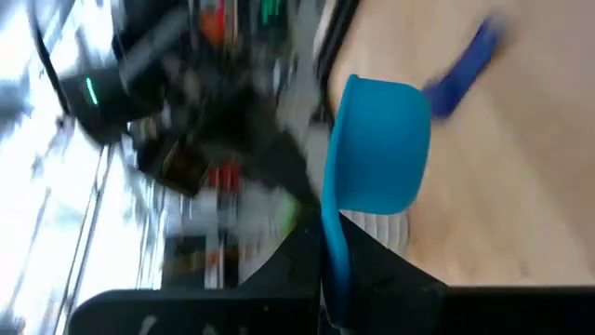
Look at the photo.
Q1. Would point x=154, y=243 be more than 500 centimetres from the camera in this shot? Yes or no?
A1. no

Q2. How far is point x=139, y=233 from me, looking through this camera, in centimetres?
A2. Depth: 289.6 centimetres.

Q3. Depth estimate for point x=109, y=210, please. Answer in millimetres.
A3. That's 2845 millimetres.

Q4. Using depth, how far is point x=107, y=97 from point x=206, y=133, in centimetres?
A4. Just about 11.2 centimetres.

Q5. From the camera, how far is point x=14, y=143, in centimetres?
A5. Estimated at 256.1 centimetres.

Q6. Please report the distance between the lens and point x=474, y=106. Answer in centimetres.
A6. 31.6 centimetres.

